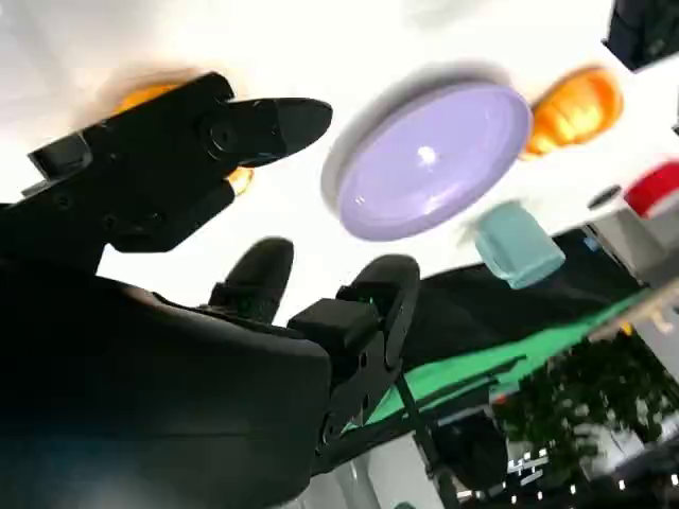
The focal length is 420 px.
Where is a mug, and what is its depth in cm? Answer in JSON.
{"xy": [517, 249], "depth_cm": 52.2}
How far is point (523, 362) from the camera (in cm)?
120.1
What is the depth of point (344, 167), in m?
0.350
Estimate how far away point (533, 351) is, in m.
1.126
